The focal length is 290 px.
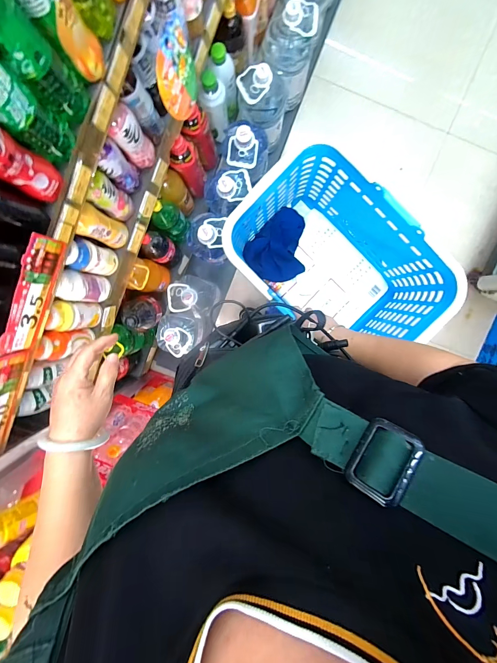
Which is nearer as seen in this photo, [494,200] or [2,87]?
[2,87]

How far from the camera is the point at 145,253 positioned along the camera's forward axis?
878 mm

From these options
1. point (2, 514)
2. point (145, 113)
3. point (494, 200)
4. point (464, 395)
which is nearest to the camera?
point (464, 395)

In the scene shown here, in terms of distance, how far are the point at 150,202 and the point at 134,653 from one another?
79.9cm

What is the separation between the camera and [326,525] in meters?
0.152

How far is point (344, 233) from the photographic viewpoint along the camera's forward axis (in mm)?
751

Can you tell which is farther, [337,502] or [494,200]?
[494,200]

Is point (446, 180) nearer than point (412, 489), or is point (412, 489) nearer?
point (412, 489)

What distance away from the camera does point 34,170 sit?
407 millimetres

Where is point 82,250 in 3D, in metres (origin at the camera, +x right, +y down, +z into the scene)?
(-0.347, -0.168, 0.609)

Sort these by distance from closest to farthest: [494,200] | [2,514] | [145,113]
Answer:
[2,514] < [145,113] < [494,200]

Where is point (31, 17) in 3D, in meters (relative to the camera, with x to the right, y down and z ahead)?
(-0.249, -0.359, 0.334)

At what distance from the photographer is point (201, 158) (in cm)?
92.5

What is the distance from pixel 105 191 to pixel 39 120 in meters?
0.201

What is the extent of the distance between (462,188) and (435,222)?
148 mm

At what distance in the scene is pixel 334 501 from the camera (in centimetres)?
15.7

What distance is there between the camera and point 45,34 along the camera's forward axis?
36.5 cm

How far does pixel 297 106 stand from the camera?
1.138 metres

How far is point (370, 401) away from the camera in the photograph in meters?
0.190

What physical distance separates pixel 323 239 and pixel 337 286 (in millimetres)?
128

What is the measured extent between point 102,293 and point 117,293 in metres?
0.059

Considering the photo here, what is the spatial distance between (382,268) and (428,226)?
69.2cm

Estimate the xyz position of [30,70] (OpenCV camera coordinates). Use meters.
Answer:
(-0.261, -0.313, 0.349)
